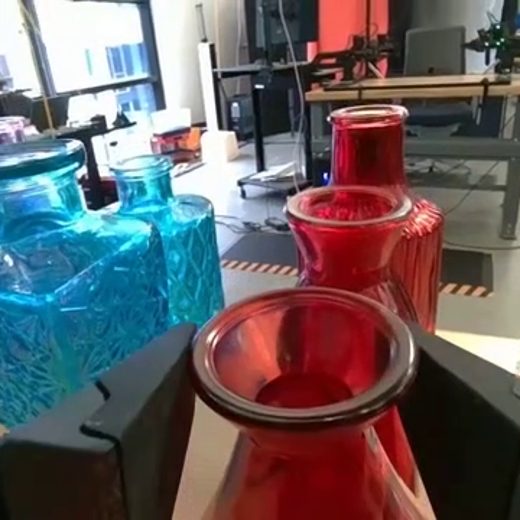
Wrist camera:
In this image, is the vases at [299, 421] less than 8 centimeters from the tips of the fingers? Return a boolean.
True
